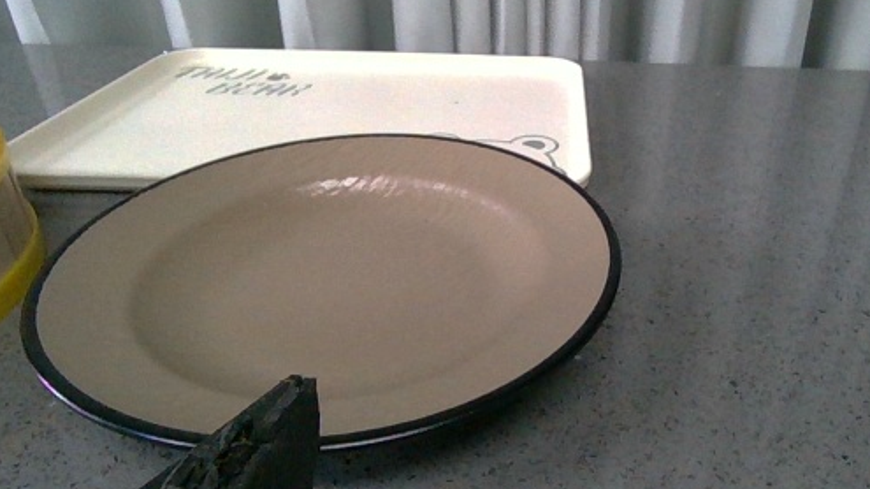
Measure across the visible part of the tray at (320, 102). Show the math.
True size ≈ 38.9 cm
Opposite edges: (46, 120), (585, 114)
Size in the image = √((585 - 46)² + (120 - 114)²) = 539 px
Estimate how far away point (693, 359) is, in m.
0.304
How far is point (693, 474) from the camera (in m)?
0.249
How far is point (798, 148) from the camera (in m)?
0.514
